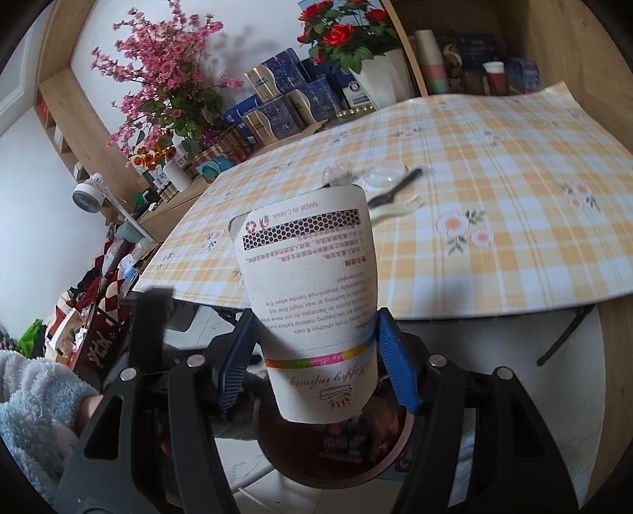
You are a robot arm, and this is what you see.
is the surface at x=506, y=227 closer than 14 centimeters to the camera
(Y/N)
N
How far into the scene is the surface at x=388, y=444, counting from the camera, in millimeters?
314 millimeters
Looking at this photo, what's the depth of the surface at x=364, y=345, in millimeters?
105 millimeters
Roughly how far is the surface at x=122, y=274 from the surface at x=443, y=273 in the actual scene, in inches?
66.9 inches
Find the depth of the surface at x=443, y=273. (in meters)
0.204 meters
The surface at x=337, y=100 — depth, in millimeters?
785 millimeters
